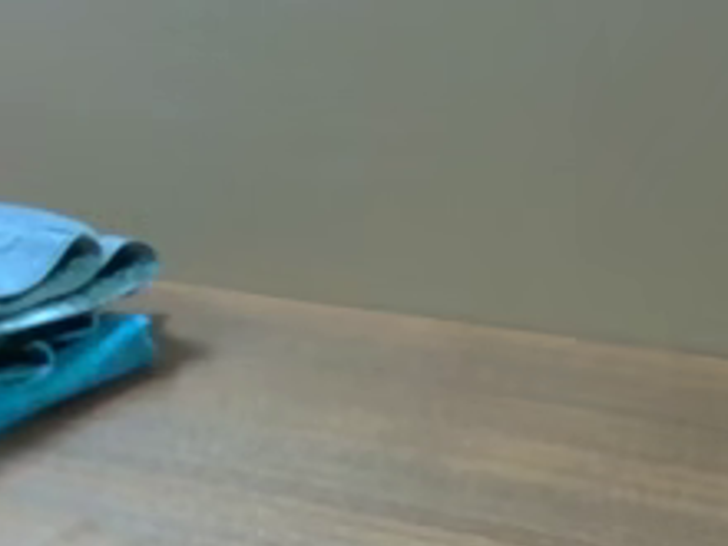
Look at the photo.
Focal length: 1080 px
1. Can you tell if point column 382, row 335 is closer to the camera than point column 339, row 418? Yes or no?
no
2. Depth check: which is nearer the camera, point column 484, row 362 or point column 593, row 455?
point column 593, row 455
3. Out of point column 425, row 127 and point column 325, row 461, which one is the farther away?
point column 425, row 127
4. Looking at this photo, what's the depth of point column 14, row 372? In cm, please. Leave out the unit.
61.4
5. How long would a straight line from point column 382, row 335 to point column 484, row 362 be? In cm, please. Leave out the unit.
8.3
